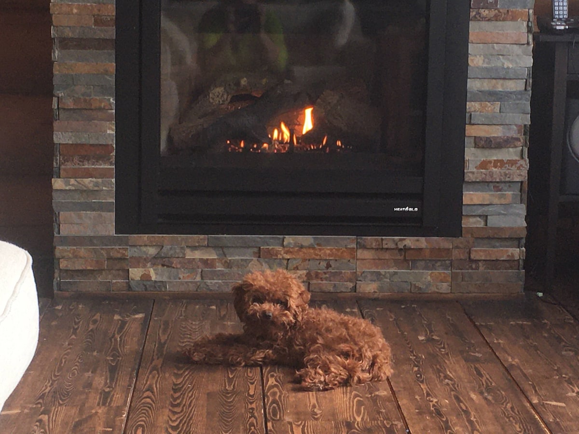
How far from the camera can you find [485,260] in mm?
2500

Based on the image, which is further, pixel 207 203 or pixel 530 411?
pixel 207 203

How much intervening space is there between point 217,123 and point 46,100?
2.46ft

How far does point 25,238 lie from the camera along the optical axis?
9.29 ft

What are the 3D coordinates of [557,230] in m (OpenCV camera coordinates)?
(1.03, 0.05, 2.92)

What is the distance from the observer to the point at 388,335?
6.93 ft

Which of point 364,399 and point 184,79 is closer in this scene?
point 364,399

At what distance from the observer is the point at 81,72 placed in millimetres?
2367

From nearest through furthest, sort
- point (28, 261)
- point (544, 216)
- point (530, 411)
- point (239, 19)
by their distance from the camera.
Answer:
point (28, 261) < point (530, 411) < point (239, 19) < point (544, 216)

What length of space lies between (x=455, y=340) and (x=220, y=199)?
0.86m

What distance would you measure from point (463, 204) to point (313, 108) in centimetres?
58

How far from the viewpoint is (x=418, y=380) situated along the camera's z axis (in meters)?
1.76

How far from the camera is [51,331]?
2.10 m

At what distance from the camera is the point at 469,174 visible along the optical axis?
2441mm

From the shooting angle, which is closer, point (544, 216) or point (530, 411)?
point (530, 411)

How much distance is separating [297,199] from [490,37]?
794 millimetres

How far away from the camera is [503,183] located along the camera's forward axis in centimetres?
246

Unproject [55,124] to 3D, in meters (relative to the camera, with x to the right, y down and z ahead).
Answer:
(-0.74, -0.29, 2.39)

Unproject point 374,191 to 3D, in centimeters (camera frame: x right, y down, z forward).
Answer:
(27, -8, 243)

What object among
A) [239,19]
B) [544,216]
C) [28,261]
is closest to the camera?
[28,261]

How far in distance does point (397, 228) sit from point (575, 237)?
94cm

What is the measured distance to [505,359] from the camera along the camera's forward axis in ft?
6.31

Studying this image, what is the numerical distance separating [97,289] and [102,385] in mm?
809
